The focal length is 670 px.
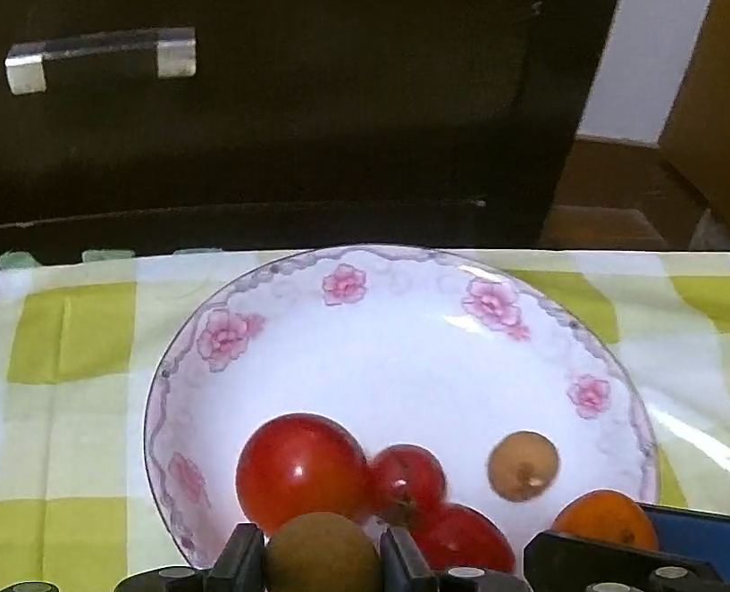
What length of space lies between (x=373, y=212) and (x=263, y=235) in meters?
0.068

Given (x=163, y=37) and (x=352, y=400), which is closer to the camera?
(x=352, y=400)

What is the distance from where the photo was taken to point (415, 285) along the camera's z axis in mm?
295

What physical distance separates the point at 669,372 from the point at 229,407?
20.7 cm

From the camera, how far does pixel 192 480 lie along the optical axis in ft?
0.693

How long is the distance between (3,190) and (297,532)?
0.943ft

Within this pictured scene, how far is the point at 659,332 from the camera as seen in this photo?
0.313 metres

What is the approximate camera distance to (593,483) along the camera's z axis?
23.6cm

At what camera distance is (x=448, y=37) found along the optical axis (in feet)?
1.118

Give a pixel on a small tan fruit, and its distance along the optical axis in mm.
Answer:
(524,465), 227 mm

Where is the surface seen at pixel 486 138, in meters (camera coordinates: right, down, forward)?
(0.073, -0.095, 0.391)

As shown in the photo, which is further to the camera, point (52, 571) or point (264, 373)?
point (264, 373)

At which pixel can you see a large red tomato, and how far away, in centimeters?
(300,471), 19.7 centimeters

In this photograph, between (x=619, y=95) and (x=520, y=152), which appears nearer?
(x=520, y=152)

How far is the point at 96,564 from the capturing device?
20.4 centimetres

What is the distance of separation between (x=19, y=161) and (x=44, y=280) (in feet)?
0.247

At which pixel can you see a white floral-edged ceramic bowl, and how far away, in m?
[403,322], 0.292 m

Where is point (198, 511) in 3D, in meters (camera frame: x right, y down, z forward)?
(-0.053, 0.068, 0.202)

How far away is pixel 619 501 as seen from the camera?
0.550 ft

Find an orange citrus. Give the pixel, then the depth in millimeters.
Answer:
[604,519], 163 millimeters

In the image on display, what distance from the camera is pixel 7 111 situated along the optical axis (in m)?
0.299

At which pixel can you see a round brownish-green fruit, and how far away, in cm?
(324, 572), 13.2 cm
